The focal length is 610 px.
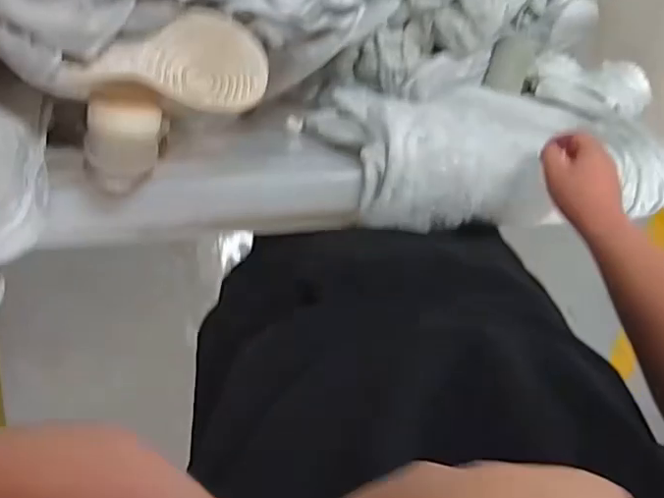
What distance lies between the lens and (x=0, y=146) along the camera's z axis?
0.509 metres

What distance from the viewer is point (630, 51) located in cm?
87.8

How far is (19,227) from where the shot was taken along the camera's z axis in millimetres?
550

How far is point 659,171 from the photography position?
0.733 meters

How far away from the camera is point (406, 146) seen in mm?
670

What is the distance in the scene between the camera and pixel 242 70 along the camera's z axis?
60.1 cm

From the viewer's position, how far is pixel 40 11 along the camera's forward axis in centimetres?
44.9

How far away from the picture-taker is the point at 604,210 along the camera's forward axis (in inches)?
20.92
